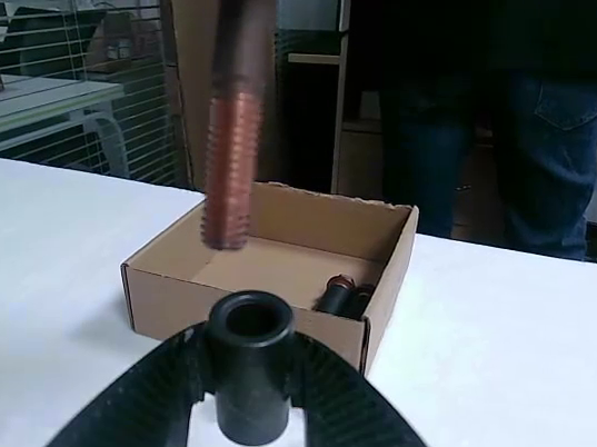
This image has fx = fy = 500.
Distance of the open brown cardboard box near (170,298) relative to the white desk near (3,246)?
Answer: Straight line: 20.2 centimeters.
Teleop here, how wide is the short black cylindrical sleeve so I can set the jaws?
Answer: The short black cylindrical sleeve: about 1.7 centimeters.
The white desk or the open brown cardboard box: which one is nearer the camera?
Answer: Looks like the open brown cardboard box.
